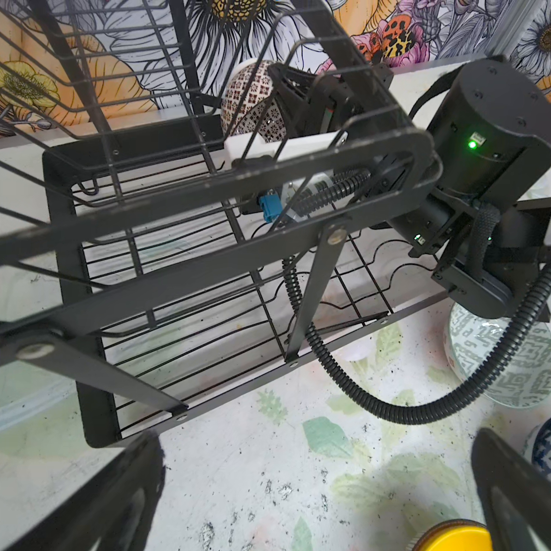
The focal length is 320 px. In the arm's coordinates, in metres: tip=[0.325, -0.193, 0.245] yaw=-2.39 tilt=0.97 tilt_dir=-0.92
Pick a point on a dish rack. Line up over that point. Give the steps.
Dish rack: at (160, 349)
Where the gripper would land: (279, 455)
Gap right in the picture ≈ -0.123 m
Gap up in the picture ≈ 0.088 m
Picture right, in the arm's axes = (cos(yaw), sin(yaw)) = (cos(-2.39), sin(-2.39)) = (-0.731, -0.683)
Picture up, in the arm's axes = (-sin(yaw), cos(yaw)) = (0.683, -0.731)
Move = gap right × picture right + gap up × picture up = -0.123 × (-0.731, -0.683) + 0.088 × (0.683, -0.731) = (0.150, 0.020) m
Target = tip + move = (0.325, -0.193) + (0.150, 0.020) = (0.475, -0.173) m
Distance to move = √(0.150² + 0.020²) = 0.151 m
Lined up already (within 0.02 m)? 0.151 ≥ 0.02, so no
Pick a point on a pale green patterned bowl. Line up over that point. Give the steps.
Pale green patterned bowl: at (522, 387)
Where the gripper would land: (279, 455)
Gap right in the picture ≈ 0.249 m
Gap up in the picture ≈ 0.057 m
Picture right, in the arm's axes = (cos(yaw), sin(yaw)) = (cos(-2.39), sin(-2.39)) = (-0.731, -0.683)
Picture up, in the arm's axes = (-sin(yaw), cos(yaw)) = (0.683, -0.731)
Move = gap right × picture right + gap up × picture up = 0.249 × (-0.731, -0.683) + 0.057 × (0.683, -0.731) = (-0.143, -0.212) m
Target = tip + move = (0.325, -0.193) + (-0.143, -0.212) = (0.182, -0.405) m
Distance to move = √((-0.143)² + (-0.212)²) = 0.256 m
Lined up already (within 0.02 m)? 0.256 ≥ 0.02, so no
